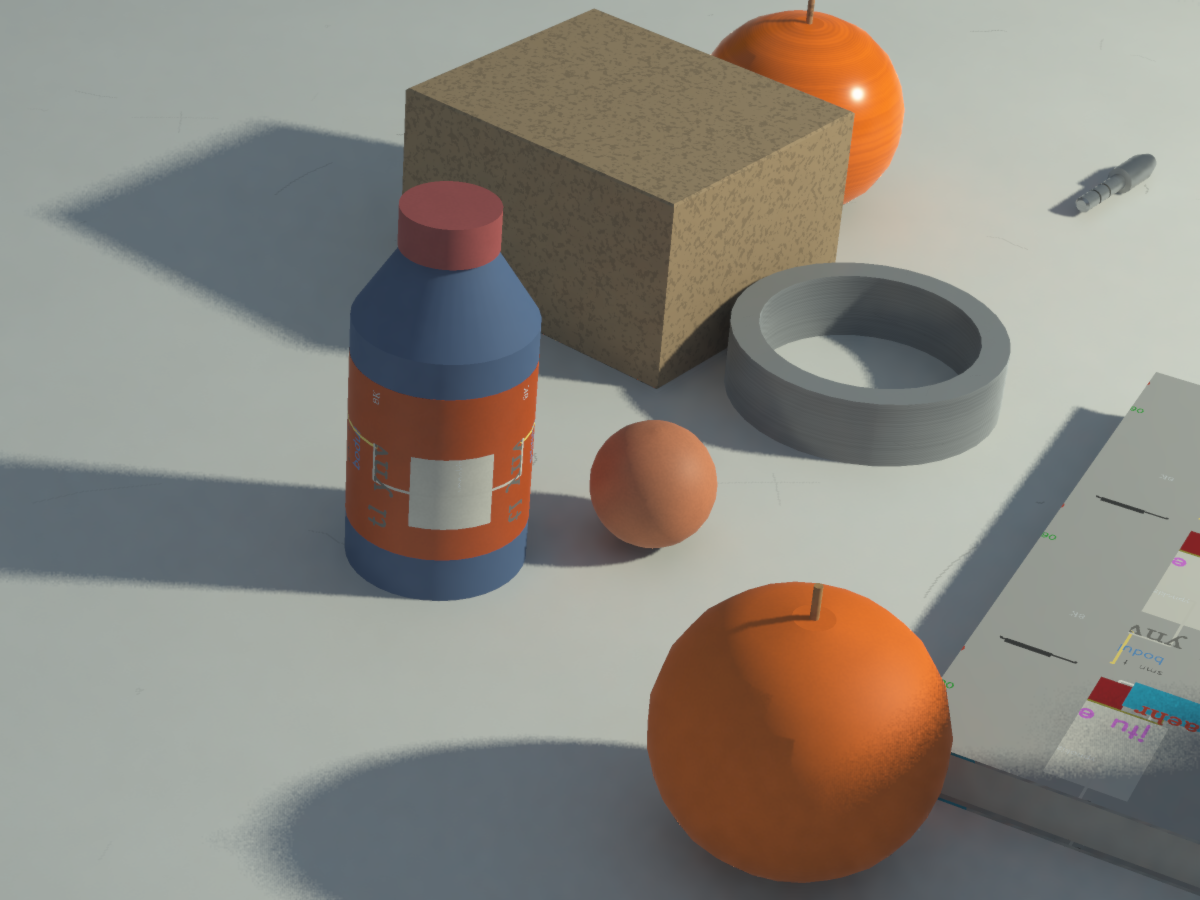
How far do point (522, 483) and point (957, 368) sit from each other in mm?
206

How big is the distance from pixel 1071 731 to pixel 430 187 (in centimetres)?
24.0

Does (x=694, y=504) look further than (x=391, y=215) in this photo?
No

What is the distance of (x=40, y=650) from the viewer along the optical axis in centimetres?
81.0

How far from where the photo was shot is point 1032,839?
76.9cm

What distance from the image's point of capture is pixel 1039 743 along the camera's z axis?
77.7 centimetres

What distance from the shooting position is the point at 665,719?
72.5 cm

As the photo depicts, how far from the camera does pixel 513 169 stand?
0.959 m

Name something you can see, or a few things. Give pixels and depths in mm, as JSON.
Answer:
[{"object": "box", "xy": [635, 182], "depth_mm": 929}]

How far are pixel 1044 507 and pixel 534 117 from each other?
0.724 feet

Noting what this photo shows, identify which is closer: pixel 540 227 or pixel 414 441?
pixel 414 441

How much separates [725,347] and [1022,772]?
0.847 feet

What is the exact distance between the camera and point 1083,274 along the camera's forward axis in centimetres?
104.7

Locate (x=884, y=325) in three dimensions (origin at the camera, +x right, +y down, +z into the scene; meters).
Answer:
(0.101, -0.044, 0.993)

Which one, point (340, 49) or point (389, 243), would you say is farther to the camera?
point (340, 49)

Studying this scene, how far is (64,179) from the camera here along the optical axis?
1.055 metres

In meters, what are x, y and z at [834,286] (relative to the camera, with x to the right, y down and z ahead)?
(0.082, -0.058, 0.984)

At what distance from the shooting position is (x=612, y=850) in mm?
753
